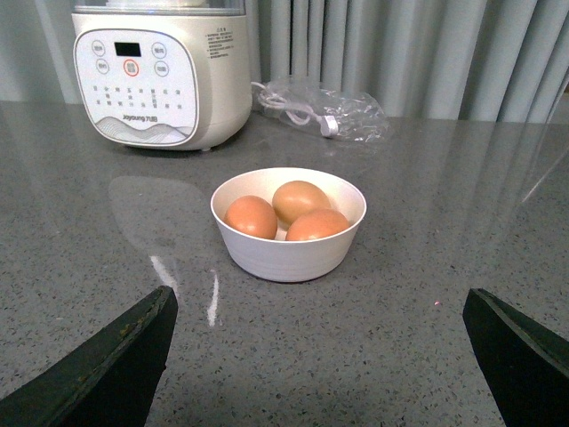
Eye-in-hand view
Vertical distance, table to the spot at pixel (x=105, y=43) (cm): 13.9
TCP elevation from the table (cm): 10.5
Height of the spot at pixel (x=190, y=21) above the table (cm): 16.2
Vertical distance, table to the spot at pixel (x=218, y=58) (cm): 12.2
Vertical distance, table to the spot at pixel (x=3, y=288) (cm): 0.0
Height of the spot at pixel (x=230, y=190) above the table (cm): 4.4
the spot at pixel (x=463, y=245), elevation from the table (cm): 0.0
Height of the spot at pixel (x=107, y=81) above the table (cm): 9.9
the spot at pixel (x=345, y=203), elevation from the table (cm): 3.5
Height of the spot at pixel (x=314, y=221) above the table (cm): 4.4
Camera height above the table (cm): 17.6
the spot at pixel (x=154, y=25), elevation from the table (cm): 15.7
